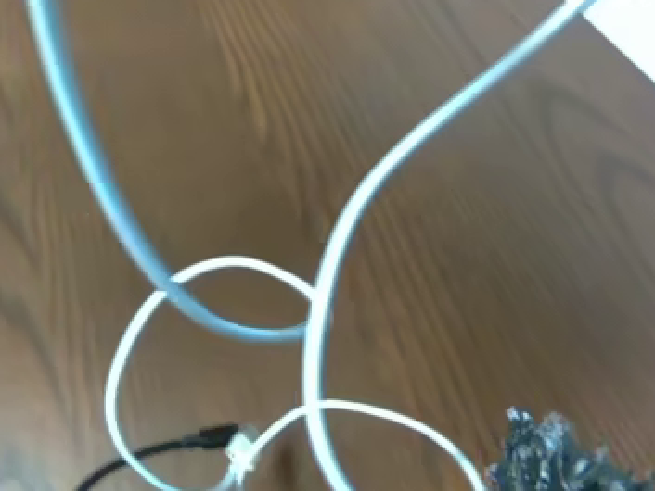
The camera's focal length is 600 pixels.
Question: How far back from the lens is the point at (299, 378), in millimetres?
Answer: Measured from the camera, the point at (299, 378) is 357 millimetres away.

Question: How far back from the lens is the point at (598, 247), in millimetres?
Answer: Measured from the camera, the point at (598, 247) is 448 millimetres away.

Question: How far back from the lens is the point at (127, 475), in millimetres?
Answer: Measured from the camera, the point at (127, 475) is 308 millimetres away.

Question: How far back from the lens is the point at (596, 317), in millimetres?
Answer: Measured from the camera, the point at (596, 317) is 413 millimetres away.

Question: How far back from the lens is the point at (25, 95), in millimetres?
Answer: Measured from the camera, the point at (25, 95) is 464 millimetres away.

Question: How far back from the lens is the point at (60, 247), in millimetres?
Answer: Measured from the camera, the point at (60, 247) is 385 millimetres away.

